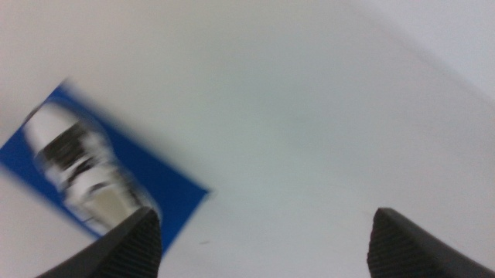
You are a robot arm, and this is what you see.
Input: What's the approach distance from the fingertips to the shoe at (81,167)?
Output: 17.4 centimetres
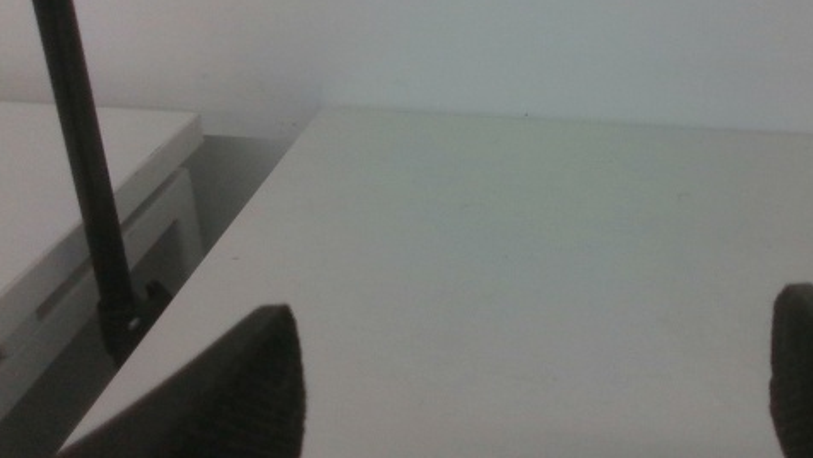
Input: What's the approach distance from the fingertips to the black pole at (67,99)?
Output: 31.1 centimetres
